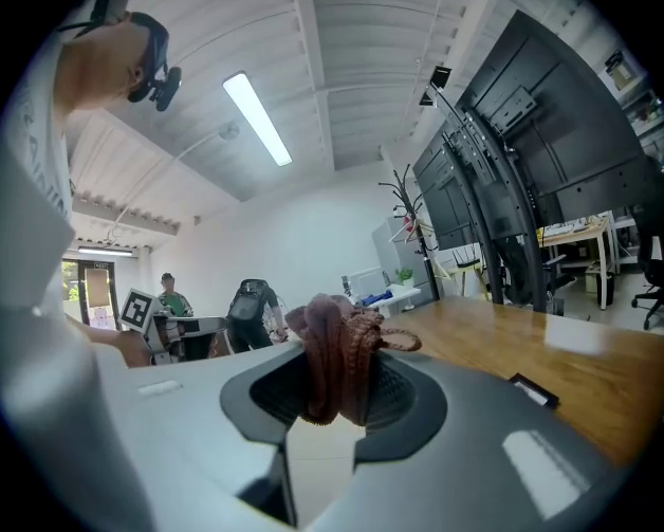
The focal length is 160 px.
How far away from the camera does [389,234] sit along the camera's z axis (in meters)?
1.717

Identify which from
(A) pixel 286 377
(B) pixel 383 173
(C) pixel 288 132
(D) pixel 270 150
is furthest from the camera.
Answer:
(B) pixel 383 173

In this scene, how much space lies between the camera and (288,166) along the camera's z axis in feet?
7.440

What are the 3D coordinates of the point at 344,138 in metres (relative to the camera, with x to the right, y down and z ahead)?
(0.167, -1.880, 1.978)

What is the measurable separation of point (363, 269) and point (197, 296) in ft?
10.188

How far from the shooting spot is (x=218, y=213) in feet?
8.694

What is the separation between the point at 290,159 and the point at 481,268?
2585mm

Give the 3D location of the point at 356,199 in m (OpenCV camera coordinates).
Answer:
(0.389, -1.055, 2.403)

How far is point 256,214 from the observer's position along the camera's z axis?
8.398 feet

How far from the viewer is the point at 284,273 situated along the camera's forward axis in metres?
2.440

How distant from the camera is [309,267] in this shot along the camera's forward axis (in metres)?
2.405

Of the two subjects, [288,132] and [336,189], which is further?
[336,189]

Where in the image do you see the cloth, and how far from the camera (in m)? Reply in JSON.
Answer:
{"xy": [334, 338], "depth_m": 0.088}

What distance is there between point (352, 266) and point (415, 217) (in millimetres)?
1320

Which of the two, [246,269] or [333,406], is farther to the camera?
[246,269]

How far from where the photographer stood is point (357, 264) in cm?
232.3

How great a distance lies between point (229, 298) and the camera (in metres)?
2.498

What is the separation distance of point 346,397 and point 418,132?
3174mm
